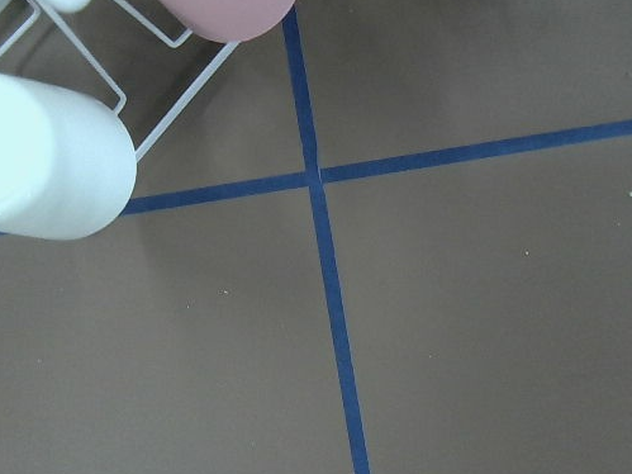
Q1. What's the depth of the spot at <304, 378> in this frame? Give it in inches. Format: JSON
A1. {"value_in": 14.7}

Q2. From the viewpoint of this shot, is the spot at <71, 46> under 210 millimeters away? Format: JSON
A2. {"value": false}

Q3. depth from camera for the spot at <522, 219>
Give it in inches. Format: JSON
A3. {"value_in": 14.8}

